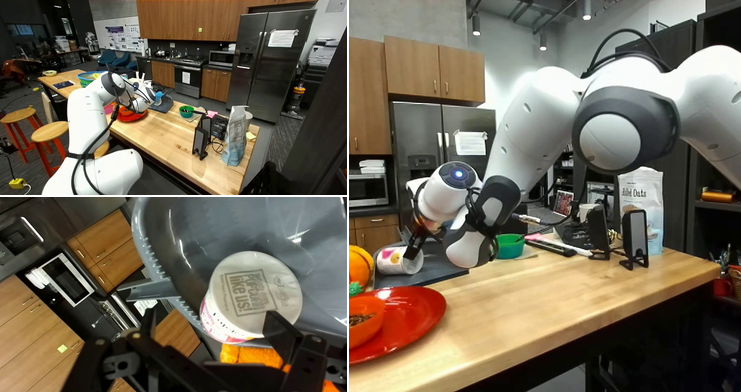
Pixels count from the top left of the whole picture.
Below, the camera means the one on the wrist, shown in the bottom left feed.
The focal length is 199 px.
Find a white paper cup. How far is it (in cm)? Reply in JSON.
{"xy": [257, 286], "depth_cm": 18.0}
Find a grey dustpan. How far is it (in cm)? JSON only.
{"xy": [230, 227], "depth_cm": 21.8}
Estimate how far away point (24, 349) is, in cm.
189.4
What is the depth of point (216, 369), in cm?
9.3
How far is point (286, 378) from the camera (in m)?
0.077
